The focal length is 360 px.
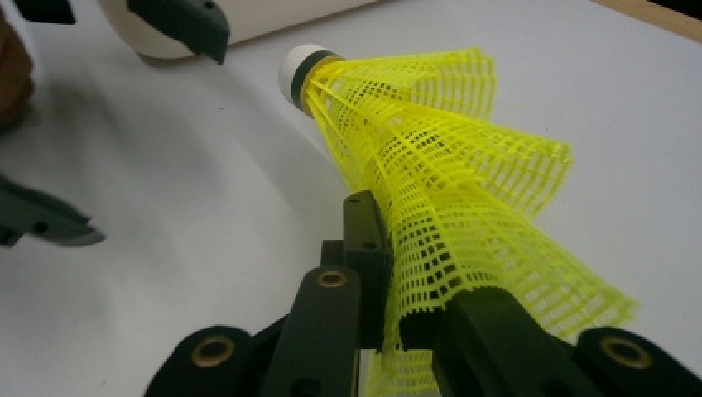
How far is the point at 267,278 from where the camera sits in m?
0.133

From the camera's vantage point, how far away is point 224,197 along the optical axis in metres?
0.155

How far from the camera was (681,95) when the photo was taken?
0.210 meters

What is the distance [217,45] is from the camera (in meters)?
0.146

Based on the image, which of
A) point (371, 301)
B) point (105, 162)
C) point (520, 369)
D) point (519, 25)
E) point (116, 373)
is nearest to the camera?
point (520, 369)

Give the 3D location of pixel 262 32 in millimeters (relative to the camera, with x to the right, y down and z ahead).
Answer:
(-56, -105, 227)

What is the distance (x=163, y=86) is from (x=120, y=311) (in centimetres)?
13.2

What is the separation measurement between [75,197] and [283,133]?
9.5 centimetres

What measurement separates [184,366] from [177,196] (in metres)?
0.118

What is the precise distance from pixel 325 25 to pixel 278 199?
151 millimetres

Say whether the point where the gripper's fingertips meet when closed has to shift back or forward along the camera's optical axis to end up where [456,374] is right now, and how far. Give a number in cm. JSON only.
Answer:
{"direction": "back", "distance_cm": 4.9}

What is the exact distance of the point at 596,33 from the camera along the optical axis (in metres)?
0.253

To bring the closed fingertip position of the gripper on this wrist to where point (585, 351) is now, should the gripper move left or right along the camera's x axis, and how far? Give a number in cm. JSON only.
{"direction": "right", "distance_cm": 2.7}

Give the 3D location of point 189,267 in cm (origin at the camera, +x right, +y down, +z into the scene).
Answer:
(-6.1, 2.6, 13.5)

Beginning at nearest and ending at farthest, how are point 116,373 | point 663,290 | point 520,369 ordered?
1. point 520,369
2. point 116,373
3. point 663,290

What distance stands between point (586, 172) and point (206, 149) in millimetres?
182

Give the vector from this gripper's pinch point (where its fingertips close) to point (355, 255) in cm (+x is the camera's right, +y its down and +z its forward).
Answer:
(-0.8, 0.5, -4.0)

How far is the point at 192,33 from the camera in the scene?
5.73 inches

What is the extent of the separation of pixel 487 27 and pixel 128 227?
0.254 m

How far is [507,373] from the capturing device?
1.87 inches

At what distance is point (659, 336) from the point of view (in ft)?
0.393

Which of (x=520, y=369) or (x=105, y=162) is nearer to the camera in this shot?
(x=520, y=369)

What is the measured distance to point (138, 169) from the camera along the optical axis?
164 mm

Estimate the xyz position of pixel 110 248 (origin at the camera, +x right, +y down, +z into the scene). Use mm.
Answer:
(-93, 20, 139)

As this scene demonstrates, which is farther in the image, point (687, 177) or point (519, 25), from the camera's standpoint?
point (519, 25)

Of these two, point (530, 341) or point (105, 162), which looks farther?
point (105, 162)

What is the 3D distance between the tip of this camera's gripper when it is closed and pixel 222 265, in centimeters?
6.4
